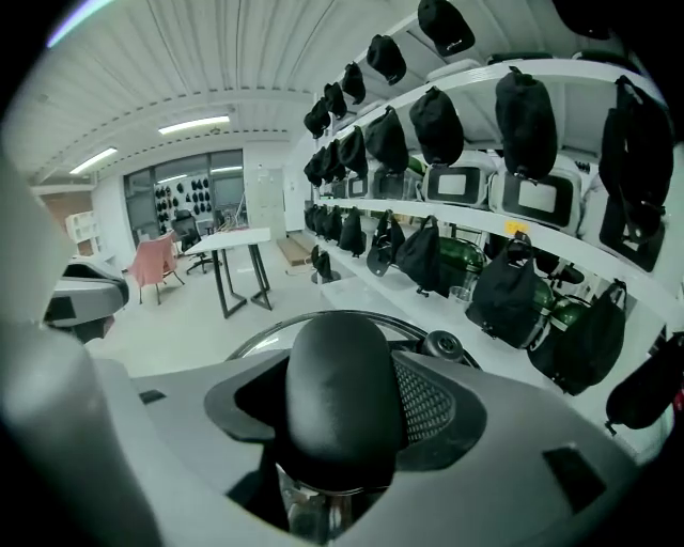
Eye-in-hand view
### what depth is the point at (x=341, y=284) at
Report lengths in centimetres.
171.3 centimetres.

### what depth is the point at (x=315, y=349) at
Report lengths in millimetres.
96 millimetres.

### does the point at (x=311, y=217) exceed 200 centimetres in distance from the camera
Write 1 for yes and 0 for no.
0

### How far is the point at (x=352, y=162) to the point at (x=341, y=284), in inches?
48.2 inches.

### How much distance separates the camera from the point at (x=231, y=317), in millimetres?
1405 millimetres.

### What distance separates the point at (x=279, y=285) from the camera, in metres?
2.040 metres.

